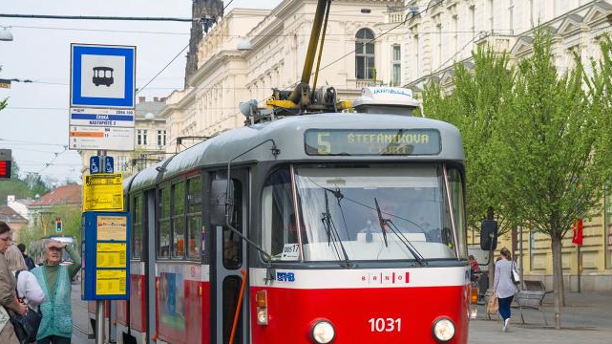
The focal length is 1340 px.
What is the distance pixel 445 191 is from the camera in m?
11.8

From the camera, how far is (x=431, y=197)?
11738mm

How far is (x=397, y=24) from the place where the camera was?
71.0 metres

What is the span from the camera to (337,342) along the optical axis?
36.7ft

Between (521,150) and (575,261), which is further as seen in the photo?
(575,261)

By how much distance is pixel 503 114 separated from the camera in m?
36.8

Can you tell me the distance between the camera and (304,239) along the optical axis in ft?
37.5

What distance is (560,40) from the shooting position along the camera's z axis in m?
50.7

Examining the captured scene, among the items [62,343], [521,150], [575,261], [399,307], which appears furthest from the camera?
[575,261]

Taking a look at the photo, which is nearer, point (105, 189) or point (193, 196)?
point (105, 189)

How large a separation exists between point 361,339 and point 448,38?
53.0 meters

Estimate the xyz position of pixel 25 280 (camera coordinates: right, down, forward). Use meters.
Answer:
(-2.45, 0.95, 11.82)

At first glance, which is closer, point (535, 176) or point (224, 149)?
point (224, 149)

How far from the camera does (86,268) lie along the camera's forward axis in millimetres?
11174

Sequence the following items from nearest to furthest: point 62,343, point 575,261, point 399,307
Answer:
1. point 399,307
2. point 62,343
3. point 575,261

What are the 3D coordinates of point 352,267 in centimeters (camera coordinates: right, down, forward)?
(39, 80, 1125)

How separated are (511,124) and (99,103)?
72.5 ft

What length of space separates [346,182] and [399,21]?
61.2 meters

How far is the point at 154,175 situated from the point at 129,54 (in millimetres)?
5773

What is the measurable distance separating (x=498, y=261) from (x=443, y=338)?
17.5 metres

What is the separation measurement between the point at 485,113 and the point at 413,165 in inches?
1334

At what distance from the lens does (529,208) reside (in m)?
34.0

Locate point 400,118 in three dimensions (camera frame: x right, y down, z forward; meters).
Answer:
(0.85, -0.48, 12.09)
